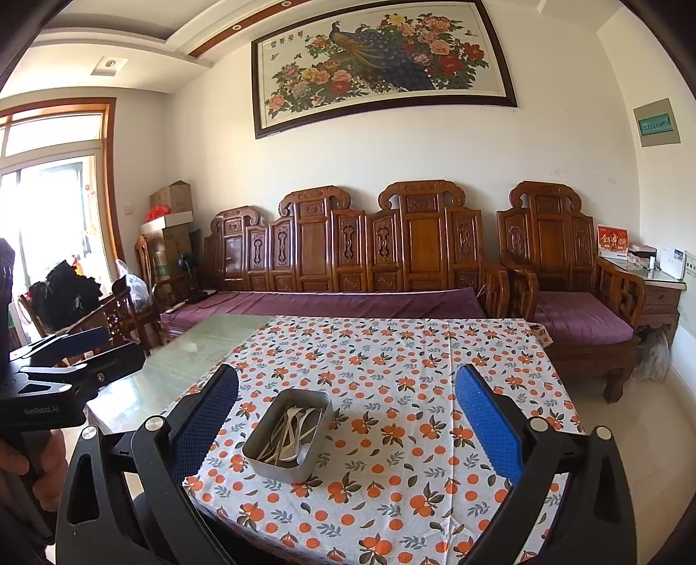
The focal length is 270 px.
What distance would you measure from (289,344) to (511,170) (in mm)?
1537

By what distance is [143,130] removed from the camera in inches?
66.61

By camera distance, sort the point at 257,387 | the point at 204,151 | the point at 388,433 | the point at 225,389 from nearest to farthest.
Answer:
the point at 225,389, the point at 388,433, the point at 257,387, the point at 204,151

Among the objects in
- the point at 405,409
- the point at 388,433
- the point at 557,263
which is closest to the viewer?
the point at 388,433

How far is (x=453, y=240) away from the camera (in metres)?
1.440

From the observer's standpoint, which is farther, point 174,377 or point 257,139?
point 257,139

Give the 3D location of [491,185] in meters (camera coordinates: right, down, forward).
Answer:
(0.861, -0.643, 1.336)

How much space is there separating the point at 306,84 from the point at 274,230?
43.49 inches

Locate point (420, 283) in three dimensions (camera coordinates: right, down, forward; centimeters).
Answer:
(43.2, -5.7, 153.0)

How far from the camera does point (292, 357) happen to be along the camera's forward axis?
0.794 metres

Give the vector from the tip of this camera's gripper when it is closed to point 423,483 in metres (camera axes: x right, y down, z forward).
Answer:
(0.126, 0.278, 0.221)

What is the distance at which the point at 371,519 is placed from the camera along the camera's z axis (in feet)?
0.975

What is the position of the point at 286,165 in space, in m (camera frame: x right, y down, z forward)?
(-0.426, -0.900, 1.701)

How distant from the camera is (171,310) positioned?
1.594m

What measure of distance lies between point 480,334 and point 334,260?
1.102 metres

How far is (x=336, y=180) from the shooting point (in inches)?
64.38

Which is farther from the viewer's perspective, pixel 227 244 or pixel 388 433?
pixel 227 244

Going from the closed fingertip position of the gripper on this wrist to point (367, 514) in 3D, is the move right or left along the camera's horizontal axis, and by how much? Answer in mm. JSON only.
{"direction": "right", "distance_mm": 31}

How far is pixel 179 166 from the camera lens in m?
1.991

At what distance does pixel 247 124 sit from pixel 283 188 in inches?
25.92

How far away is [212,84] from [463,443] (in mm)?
2845

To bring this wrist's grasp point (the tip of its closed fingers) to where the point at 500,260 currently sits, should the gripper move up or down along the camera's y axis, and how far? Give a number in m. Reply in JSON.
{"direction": "up", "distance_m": 0.211}

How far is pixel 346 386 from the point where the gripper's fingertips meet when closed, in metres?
0.541

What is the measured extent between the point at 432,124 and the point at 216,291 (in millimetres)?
1984

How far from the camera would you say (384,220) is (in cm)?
156.6

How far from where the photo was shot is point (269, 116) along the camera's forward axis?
5.203 ft

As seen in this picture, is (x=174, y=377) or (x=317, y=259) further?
(x=317, y=259)
